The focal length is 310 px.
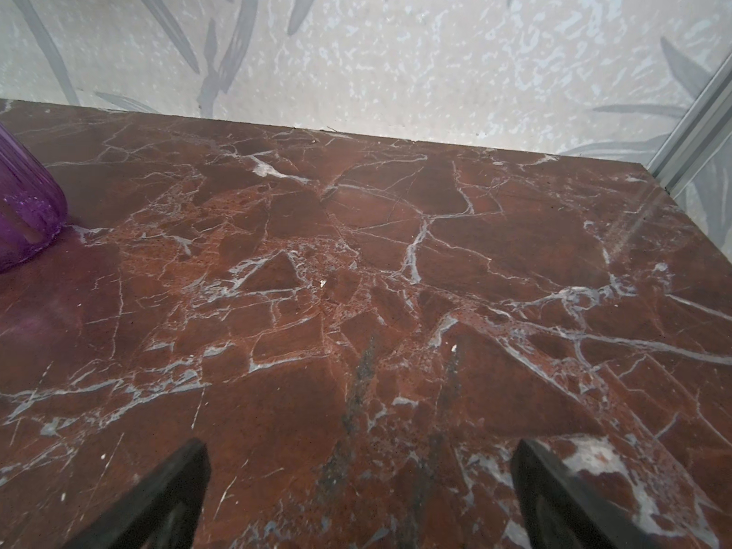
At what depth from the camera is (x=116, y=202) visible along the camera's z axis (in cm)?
28.0

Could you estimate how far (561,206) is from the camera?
318 millimetres

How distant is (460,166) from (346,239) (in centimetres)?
17.8

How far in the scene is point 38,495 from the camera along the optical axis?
13.9cm

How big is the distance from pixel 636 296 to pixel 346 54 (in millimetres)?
370

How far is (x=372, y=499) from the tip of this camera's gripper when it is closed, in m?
0.073

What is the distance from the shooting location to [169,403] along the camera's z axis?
16.9 cm

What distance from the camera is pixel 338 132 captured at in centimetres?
39.3

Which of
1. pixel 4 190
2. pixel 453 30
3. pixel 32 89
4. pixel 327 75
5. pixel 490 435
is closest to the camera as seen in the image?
pixel 490 435

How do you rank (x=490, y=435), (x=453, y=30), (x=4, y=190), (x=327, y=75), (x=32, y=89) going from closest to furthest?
(x=490, y=435) → (x=4, y=190) → (x=453, y=30) → (x=327, y=75) → (x=32, y=89)

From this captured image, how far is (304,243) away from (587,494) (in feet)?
0.741

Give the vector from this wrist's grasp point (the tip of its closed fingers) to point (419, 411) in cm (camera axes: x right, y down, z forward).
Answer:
(3.4, 2.1, 8.1)

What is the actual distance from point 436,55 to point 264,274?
0.310 metres

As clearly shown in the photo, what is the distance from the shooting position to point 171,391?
6.82 inches

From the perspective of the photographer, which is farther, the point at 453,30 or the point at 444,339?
the point at 453,30

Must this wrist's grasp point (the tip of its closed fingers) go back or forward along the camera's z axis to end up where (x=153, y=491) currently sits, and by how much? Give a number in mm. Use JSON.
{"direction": "back", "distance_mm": 24}

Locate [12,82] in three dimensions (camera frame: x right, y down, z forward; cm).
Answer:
(-50.8, -26.0, 43.1)

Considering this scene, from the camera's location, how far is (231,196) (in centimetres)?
29.5

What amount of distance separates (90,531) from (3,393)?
0.598 ft

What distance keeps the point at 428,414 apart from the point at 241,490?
0.102m

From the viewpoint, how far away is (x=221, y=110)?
0.425 meters

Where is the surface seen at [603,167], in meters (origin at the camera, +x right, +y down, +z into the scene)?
(0.279, -0.118, 0.374)

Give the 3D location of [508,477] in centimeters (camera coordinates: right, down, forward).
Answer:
(7.2, 9.5, 15.7)

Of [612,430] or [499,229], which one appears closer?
[612,430]

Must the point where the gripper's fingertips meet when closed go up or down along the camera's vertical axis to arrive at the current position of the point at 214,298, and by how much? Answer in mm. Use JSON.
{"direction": "up", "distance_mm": 35}

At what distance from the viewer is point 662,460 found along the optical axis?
0.166 meters

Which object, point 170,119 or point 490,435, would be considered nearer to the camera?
point 490,435
